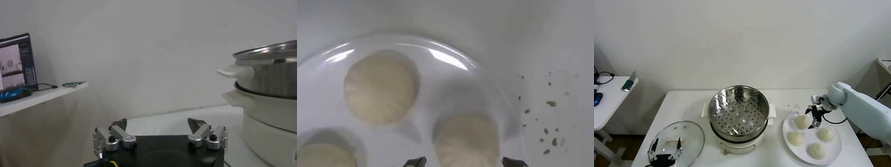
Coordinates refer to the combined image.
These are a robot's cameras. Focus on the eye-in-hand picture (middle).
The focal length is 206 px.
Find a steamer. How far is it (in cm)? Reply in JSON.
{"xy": [467, 144], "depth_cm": 27.2}
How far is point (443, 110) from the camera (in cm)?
27.1
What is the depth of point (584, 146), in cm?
31.2
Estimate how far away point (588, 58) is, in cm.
32.5
